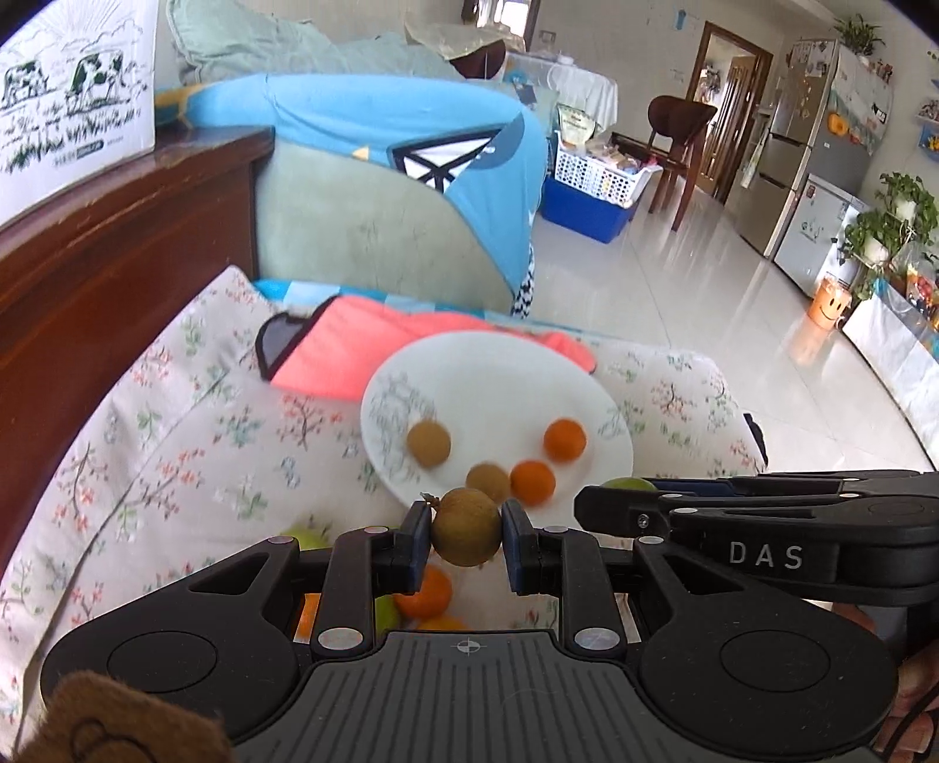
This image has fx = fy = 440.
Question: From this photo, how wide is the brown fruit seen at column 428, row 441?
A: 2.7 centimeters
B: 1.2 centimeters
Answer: A

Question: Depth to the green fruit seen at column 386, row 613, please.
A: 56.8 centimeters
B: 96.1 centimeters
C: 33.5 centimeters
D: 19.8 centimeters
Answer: D

